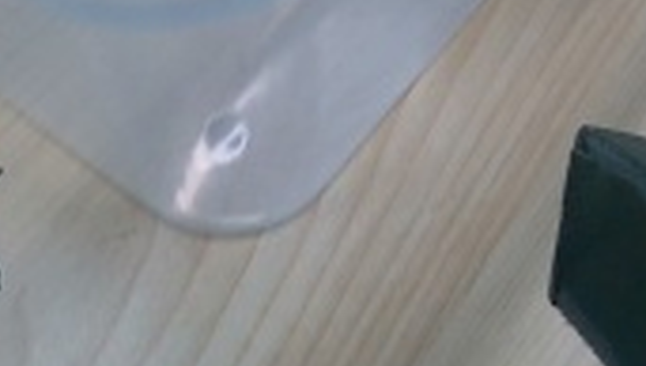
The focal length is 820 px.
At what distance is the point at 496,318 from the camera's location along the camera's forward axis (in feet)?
0.616

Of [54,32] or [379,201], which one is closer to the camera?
[379,201]

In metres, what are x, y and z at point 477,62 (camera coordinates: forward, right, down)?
(0.219, 0.039, -0.031)

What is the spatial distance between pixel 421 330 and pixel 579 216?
86mm

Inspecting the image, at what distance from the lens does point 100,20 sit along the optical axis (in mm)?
226

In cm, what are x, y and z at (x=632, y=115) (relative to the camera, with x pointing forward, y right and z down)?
(21.1, 7.4, -1.6)

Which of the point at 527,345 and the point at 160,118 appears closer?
the point at 527,345

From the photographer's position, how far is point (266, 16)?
22.6 centimetres

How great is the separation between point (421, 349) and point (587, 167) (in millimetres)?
90

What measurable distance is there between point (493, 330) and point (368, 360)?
0.028 metres

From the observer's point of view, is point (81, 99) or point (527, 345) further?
point (81, 99)

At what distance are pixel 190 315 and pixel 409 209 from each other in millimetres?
58

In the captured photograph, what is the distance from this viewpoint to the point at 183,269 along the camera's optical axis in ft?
0.633

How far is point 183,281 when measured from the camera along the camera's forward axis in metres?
0.192

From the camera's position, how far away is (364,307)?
0.619 feet

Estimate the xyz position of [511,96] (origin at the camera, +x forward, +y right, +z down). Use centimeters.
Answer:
(21.4, 4.6, -2.2)

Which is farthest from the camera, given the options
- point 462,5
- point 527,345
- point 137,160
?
point 462,5

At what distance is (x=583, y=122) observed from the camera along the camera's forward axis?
0.211 metres

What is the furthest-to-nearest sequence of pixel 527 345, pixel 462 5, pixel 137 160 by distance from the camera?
pixel 462 5 → pixel 137 160 → pixel 527 345

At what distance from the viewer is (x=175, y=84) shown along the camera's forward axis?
0.710 feet

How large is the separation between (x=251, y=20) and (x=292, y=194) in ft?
0.178

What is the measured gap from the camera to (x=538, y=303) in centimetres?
19.0

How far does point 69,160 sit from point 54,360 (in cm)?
5.3
